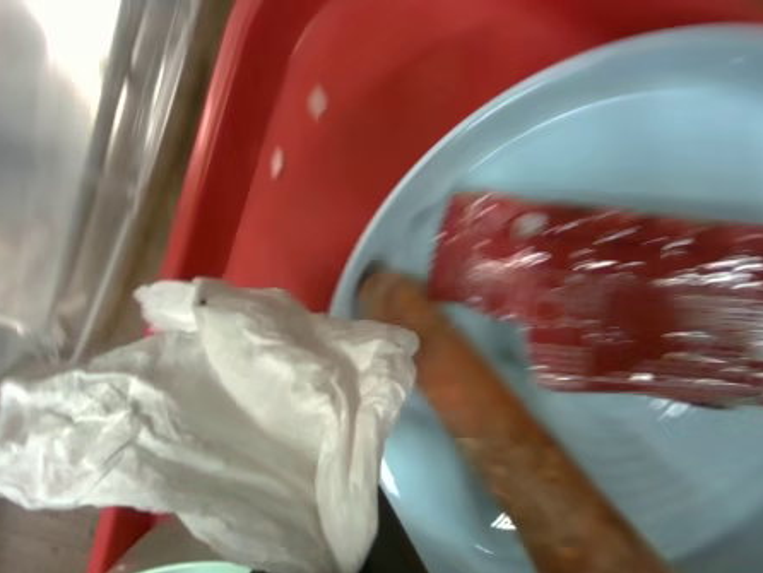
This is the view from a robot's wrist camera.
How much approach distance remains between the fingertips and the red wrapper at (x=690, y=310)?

2.4 in from the fingertips.

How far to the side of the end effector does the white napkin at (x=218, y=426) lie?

0.7 in to the left.

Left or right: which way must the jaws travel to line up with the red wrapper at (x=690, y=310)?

Easy: right.

